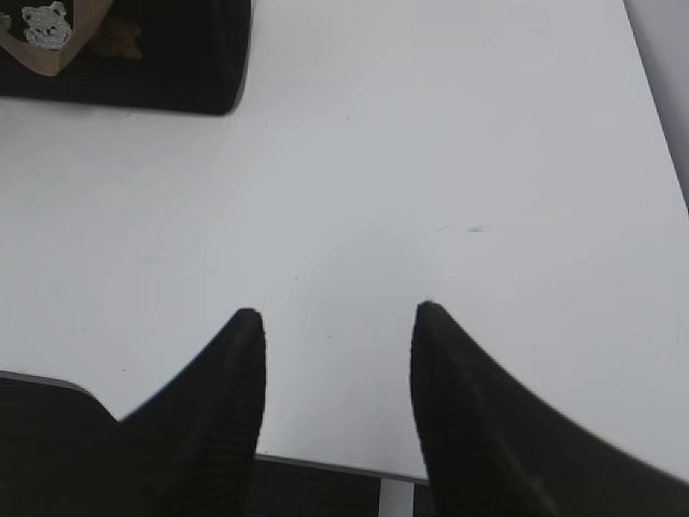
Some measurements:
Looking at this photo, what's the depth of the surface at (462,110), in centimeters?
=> 47.3 cm
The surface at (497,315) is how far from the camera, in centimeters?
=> 36.1 cm
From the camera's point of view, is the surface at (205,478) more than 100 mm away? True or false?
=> false
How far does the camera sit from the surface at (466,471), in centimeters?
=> 8.0 cm
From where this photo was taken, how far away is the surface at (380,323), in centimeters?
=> 34.9 cm
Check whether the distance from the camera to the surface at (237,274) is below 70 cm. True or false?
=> true
